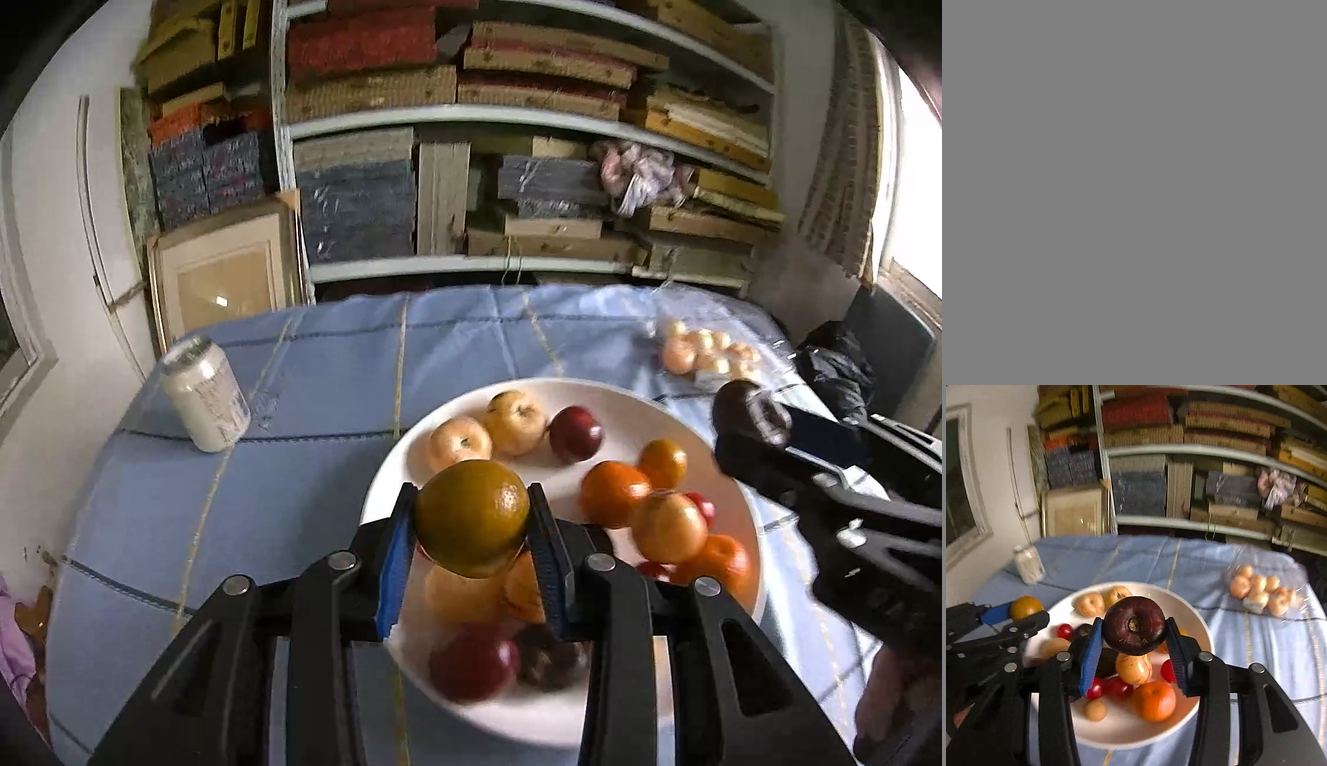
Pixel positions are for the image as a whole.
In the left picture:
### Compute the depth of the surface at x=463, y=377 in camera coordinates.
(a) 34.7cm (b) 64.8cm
a

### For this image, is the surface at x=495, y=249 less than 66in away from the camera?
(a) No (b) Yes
b

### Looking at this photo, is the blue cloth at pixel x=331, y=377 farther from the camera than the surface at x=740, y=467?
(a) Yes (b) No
a

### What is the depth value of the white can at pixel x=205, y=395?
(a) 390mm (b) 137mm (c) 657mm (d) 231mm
d

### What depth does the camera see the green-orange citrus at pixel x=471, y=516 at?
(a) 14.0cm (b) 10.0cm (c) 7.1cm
b

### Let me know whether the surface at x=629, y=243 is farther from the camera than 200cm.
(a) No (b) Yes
a

